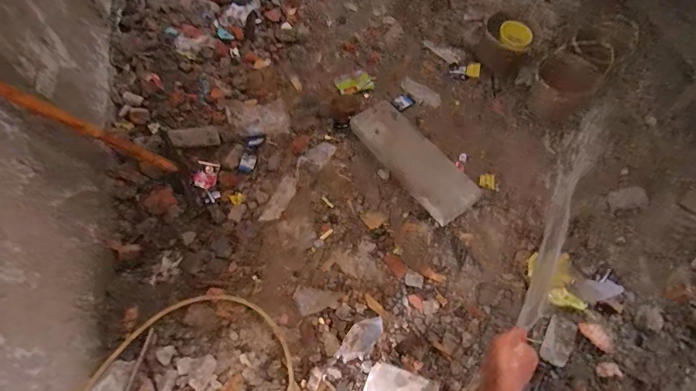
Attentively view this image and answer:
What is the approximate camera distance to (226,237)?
1.48 metres

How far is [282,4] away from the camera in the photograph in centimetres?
215.9

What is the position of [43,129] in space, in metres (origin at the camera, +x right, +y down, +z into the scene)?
(-0.923, -0.200, 1.171)

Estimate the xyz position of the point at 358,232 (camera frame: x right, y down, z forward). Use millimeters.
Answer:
(39, 141, 1467)

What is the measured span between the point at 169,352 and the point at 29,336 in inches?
16.61

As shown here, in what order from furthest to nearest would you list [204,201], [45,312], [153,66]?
[153,66] → [204,201] → [45,312]

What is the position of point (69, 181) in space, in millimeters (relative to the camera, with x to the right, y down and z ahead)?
(-920, -45, 1275)

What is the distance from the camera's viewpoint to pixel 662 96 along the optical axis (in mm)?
1697

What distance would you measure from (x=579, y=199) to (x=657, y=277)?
380 mm

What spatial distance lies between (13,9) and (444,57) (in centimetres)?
169.4

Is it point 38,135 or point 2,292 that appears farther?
point 38,135

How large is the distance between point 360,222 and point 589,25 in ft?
5.43

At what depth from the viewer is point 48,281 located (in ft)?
3.44

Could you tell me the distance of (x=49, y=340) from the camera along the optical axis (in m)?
1.01

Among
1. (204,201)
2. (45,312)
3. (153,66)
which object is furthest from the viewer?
(153,66)

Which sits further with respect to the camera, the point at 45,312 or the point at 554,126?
the point at 554,126

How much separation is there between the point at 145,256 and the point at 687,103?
2325 millimetres

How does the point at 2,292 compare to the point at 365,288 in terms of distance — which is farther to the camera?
the point at 365,288

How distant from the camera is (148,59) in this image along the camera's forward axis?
187.4 cm

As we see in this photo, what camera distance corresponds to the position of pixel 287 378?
4.030ft

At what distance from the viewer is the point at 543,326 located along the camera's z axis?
1.29 m

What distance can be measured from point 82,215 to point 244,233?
531 mm

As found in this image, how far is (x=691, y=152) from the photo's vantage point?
166.4 cm
